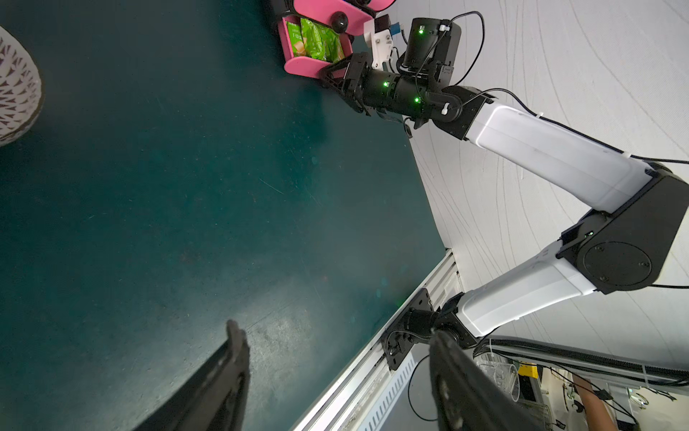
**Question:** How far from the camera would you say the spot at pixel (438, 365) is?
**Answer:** Close to 8.9 centimetres.

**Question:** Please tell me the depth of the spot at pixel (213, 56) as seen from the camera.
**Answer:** It's 35.2 centimetres away.

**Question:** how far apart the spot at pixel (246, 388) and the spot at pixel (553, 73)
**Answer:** ~70.2 centimetres

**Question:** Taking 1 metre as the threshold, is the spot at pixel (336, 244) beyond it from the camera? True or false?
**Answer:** false

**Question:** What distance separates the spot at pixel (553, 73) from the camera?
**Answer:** Close to 49.6 centimetres.

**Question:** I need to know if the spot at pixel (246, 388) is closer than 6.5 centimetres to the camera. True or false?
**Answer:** false

